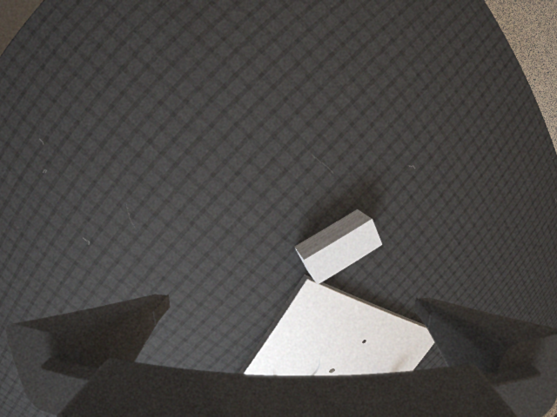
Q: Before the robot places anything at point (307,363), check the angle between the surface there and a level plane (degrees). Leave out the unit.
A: 0
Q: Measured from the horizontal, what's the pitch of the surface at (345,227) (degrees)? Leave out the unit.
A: 90
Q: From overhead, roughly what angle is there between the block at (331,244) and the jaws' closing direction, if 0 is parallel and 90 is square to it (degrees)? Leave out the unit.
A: 27
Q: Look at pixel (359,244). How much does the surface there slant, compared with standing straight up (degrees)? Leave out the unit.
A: 90
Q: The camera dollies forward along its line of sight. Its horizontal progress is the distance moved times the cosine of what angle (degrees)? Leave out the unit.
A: 69
